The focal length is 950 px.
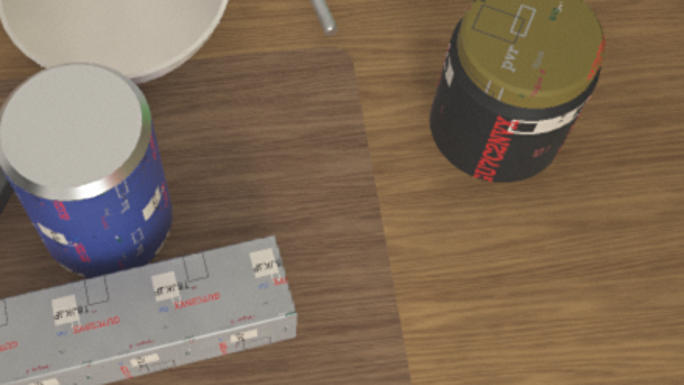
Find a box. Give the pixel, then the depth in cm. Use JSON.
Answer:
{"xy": [116, 326], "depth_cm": 46.1}

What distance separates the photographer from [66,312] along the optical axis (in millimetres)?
462

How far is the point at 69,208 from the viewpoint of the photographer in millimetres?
423

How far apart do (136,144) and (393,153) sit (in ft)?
0.592

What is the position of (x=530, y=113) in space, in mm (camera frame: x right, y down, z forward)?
(93, -40, 483)

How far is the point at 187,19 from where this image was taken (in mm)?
580

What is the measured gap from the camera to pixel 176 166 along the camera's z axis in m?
0.544

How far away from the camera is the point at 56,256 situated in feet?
1.622

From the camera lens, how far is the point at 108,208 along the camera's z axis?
1.422ft

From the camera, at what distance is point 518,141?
50.3 cm

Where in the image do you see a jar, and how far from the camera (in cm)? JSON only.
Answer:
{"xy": [516, 80], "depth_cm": 47.0}

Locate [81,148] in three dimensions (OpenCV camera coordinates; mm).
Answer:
(-119, -20, 423)

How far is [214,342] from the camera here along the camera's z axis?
474 millimetres
